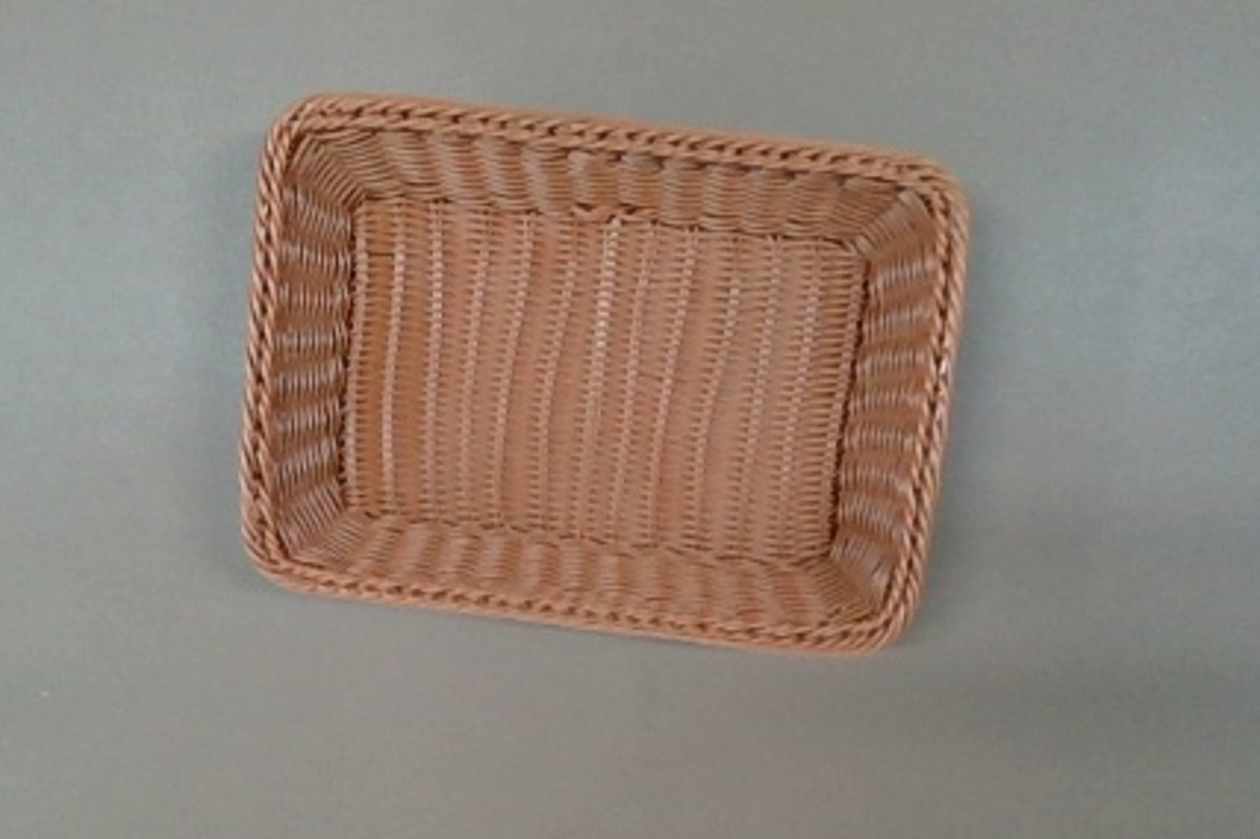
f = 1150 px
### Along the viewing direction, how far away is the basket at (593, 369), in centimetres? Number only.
61.9

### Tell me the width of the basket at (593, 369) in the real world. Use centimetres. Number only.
34.4

